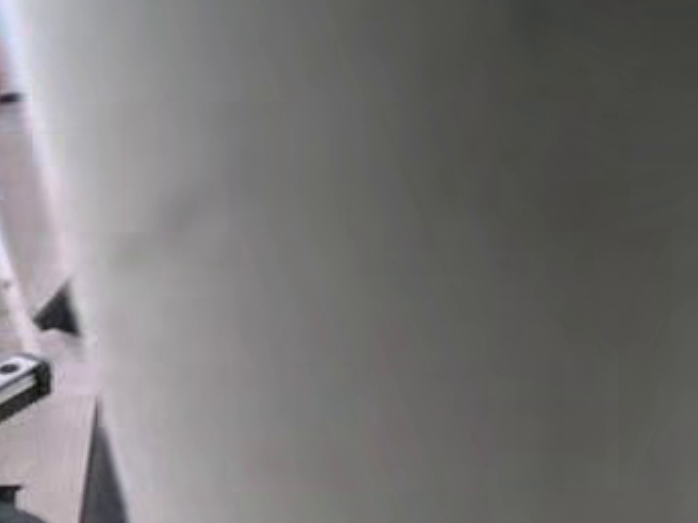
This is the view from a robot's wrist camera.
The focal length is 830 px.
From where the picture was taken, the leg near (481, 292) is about 47 millimetres away.
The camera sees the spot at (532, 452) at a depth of 50 millimetres.
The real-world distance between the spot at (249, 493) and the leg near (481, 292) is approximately 22 millimetres.
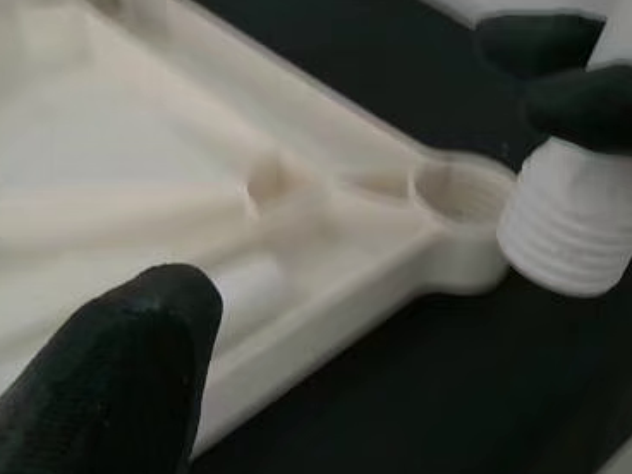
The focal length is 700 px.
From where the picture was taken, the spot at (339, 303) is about 268 millimetres away.
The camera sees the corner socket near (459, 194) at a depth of 309 millimetres.
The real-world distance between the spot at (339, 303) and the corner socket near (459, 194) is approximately 82 millimetres.
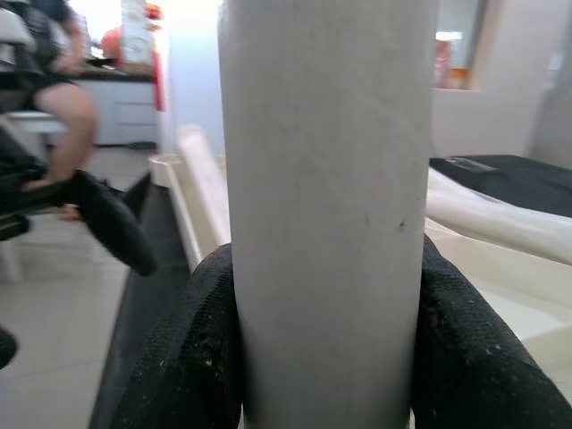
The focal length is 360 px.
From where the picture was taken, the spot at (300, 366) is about 62 millimetres away.
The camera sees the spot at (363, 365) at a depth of 61 millimetres.
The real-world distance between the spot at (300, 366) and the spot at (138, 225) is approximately 185 millimetres.
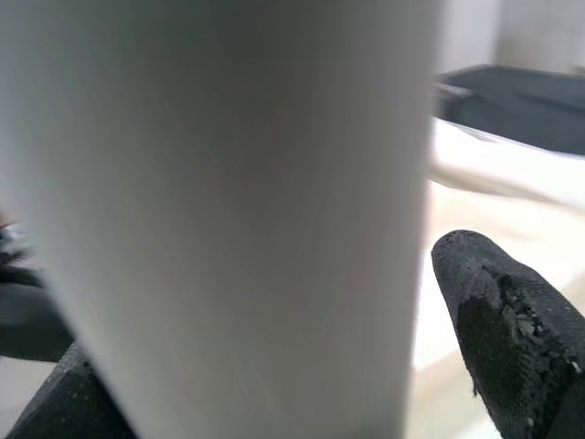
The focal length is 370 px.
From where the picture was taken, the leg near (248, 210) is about 46 millimetres away.
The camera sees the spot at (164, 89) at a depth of 42 millimetres.
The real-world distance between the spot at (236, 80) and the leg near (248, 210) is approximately 15 millimetres.
